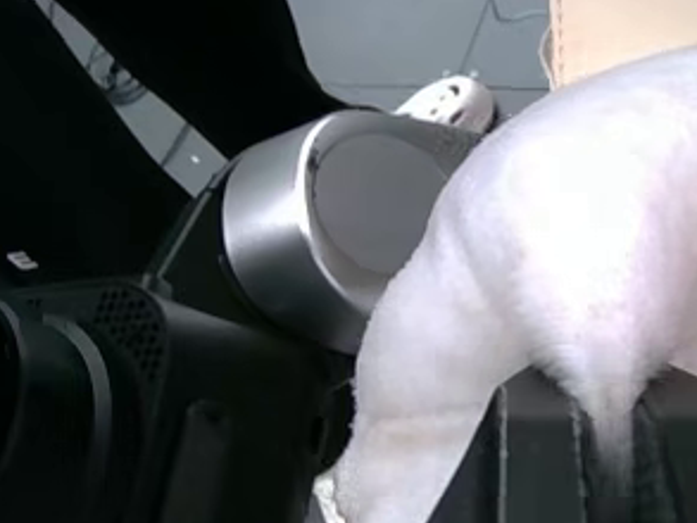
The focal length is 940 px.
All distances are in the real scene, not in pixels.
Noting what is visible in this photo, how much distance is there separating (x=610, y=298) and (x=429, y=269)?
0.026 m

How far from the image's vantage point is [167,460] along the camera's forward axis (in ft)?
0.784

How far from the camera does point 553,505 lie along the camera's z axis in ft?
0.216

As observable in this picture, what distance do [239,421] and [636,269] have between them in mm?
191

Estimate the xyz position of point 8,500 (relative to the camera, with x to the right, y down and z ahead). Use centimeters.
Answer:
(-7.0, 5.0, 20.9)

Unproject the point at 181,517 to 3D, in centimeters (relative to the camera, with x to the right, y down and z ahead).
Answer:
(-4.0, 6.3, 23.8)

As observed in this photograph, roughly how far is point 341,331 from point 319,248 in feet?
0.100

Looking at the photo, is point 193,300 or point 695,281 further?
point 193,300

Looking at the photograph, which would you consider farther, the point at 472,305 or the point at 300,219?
the point at 300,219

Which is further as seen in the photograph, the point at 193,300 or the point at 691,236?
the point at 193,300

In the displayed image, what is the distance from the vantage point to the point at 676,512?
65 mm

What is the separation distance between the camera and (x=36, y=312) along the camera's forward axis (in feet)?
0.851

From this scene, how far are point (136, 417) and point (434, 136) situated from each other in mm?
154

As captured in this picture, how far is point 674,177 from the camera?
0.091 m

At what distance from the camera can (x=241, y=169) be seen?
33.1 cm

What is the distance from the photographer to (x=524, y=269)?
9.0 cm

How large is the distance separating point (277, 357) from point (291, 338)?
2.2 cm

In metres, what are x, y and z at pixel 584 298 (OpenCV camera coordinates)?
(0.022, 0.003, 0.084)

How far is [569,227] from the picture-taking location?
0.089 m

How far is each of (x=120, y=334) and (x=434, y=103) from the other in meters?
0.810

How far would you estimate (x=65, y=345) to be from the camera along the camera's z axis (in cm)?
24.1
